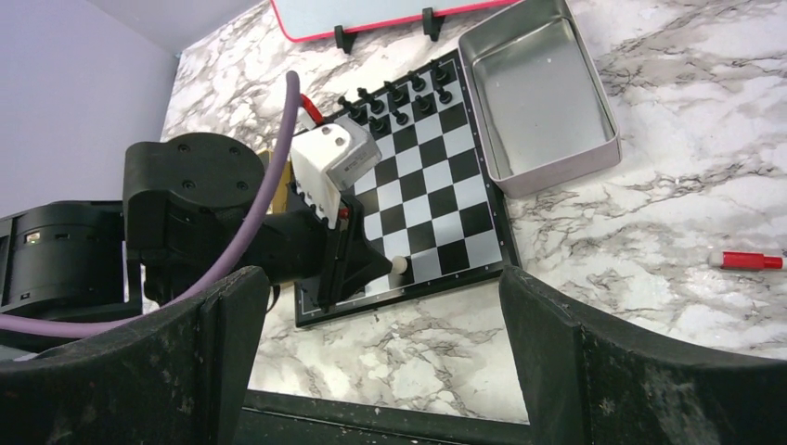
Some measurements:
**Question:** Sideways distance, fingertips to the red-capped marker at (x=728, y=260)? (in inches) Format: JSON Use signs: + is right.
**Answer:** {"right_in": 10.0}

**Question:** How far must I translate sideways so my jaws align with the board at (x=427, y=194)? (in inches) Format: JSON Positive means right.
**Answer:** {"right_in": 1.6}

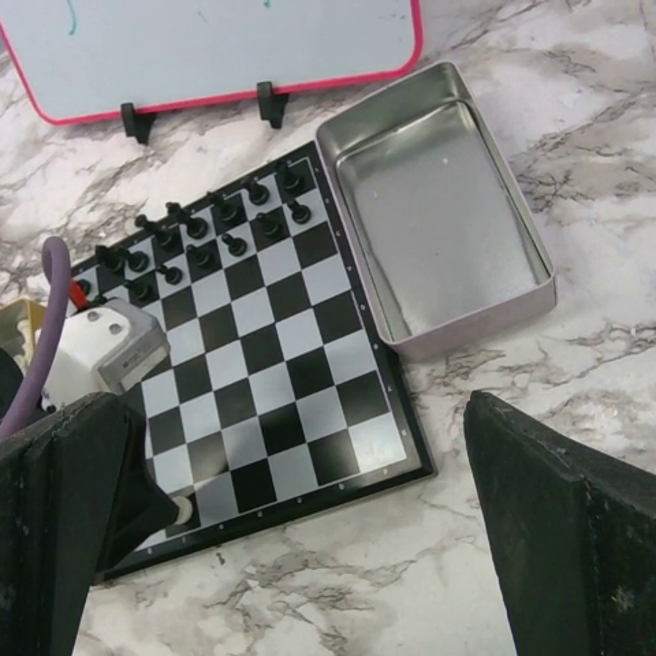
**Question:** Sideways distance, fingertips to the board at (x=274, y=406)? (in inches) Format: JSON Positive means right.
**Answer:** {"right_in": -0.9}

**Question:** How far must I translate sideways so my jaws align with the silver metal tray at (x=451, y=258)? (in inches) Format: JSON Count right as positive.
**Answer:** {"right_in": 4.1}

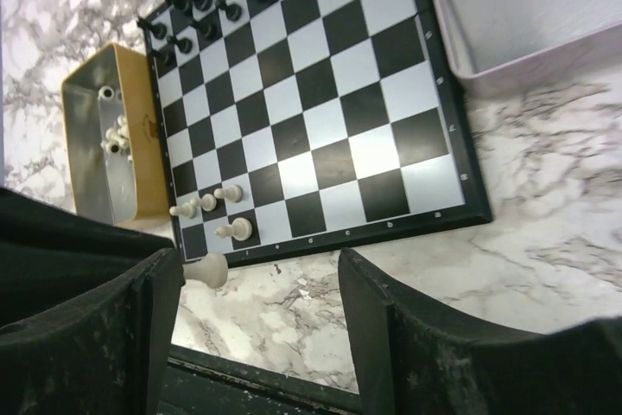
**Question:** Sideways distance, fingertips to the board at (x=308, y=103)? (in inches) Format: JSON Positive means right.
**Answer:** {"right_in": 1.3}

